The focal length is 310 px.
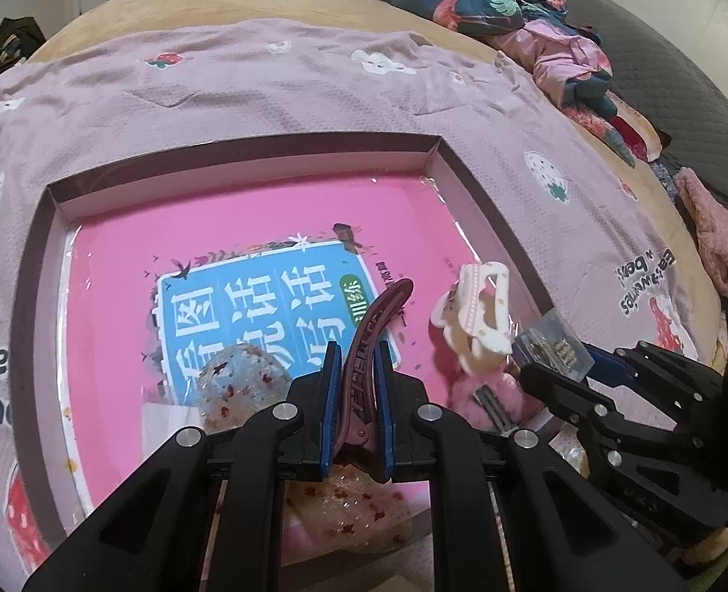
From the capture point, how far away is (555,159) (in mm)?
336

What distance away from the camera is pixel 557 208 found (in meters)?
0.28

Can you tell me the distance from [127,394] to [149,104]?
0.801 feet

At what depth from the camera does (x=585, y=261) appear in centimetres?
25.8

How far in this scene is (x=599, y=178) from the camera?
0.37 m

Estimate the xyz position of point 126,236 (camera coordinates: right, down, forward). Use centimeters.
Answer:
(-15.0, -3.5, 15.3)

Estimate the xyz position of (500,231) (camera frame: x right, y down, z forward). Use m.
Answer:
(0.098, -0.045, 0.205)

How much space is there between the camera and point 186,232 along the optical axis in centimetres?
16.8

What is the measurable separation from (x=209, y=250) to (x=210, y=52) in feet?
0.99

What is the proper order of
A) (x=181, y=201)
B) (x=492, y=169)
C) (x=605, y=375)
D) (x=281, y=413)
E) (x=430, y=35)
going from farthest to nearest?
(x=430, y=35) > (x=492, y=169) > (x=181, y=201) > (x=605, y=375) > (x=281, y=413)

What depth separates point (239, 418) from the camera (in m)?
0.11

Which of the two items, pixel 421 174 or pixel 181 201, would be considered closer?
pixel 181 201

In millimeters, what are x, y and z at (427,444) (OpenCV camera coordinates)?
(16, 38, 72)

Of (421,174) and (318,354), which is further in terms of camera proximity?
(421,174)

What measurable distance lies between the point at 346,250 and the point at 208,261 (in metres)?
0.08

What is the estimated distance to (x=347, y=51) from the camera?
324 millimetres

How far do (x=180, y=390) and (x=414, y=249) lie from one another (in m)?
0.17

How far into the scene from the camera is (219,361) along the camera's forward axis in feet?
0.37

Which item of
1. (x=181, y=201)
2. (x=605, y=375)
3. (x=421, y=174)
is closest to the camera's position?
(x=605, y=375)

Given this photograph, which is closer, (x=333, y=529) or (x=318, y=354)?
(x=333, y=529)

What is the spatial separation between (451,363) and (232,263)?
0.14 metres

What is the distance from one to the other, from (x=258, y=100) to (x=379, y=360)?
9.66 inches

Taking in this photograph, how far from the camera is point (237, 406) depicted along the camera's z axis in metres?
0.11
